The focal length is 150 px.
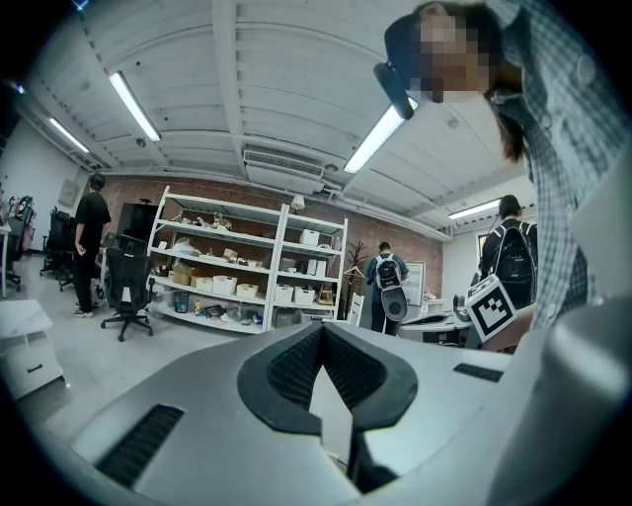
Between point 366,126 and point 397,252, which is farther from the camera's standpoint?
point 397,252

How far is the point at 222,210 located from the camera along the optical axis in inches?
82.24

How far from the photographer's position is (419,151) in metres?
1.615

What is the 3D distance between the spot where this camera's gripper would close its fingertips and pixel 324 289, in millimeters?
2165

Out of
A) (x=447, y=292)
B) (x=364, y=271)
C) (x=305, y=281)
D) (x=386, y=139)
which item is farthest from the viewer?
(x=447, y=292)

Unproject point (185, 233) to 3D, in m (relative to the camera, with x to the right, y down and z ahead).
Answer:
(-2.377, -0.294, 2.123)

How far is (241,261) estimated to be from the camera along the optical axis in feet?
6.137

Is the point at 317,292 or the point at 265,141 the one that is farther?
the point at 317,292

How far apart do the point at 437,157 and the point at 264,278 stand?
10.892 ft

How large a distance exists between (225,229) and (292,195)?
1384 mm

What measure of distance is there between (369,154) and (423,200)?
6.794 feet

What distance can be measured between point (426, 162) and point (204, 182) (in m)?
3.890

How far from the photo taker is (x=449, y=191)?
218.5cm

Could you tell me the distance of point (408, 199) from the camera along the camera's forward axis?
2850 millimetres

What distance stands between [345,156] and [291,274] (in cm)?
195.4

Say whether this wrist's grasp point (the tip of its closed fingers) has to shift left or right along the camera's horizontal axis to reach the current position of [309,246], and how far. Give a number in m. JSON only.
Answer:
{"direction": "left", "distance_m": 0.136}

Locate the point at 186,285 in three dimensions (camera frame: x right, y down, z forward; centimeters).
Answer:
(-179.5, 47.5, 159.9)

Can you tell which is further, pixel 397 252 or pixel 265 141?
pixel 397 252

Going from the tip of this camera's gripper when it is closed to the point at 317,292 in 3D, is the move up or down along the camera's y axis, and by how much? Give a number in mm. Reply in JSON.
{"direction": "down", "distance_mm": 635}

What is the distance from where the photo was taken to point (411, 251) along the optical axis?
3451 millimetres

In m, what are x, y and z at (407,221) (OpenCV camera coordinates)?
(2.032, -0.649, 3.083)

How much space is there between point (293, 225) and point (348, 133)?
5.335 feet

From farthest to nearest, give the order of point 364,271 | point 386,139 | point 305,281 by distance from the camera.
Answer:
point 364,271 > point 305,281 > point 386,139

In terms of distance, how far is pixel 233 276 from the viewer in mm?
2284

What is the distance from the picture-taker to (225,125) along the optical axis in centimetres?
154.2

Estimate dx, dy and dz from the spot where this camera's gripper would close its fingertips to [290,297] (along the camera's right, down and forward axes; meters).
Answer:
(-0.386, 0.602, 1.854)

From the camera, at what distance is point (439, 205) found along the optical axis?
96.69 inches
